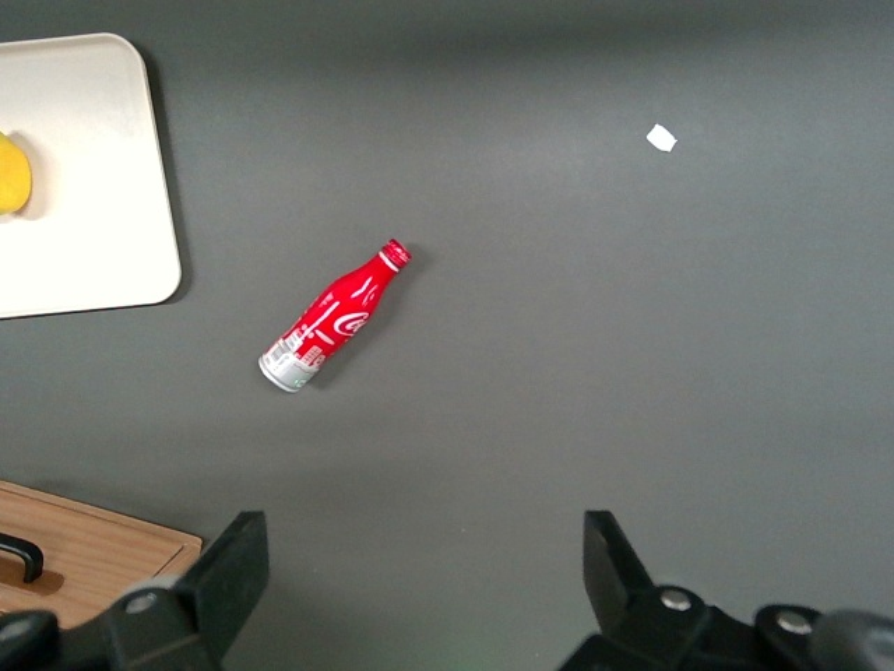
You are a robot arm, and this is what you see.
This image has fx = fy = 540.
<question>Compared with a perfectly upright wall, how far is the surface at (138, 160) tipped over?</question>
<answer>89°</answer>
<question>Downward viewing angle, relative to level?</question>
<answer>82°</answer>
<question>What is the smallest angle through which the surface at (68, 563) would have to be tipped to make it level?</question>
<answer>72°</answer>
